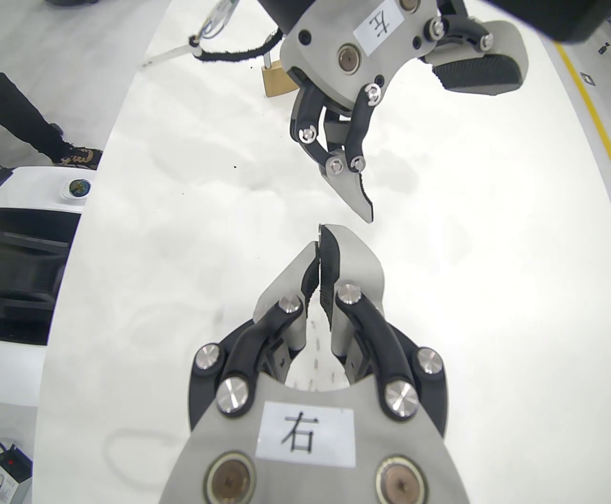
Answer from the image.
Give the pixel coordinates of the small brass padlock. (276, 81)
